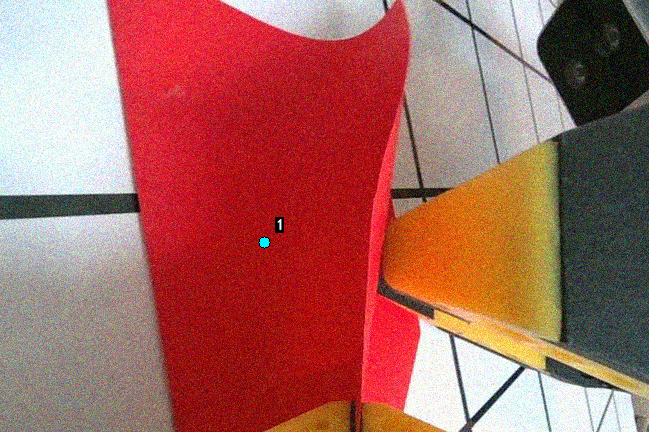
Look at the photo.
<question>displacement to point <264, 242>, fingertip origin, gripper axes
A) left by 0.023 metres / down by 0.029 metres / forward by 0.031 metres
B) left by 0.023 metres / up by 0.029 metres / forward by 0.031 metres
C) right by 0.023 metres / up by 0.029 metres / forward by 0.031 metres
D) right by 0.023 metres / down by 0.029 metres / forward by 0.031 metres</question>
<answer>B) left by 0.023 metres / up by 0.029 metres / forward by 0.031 metres</answer>
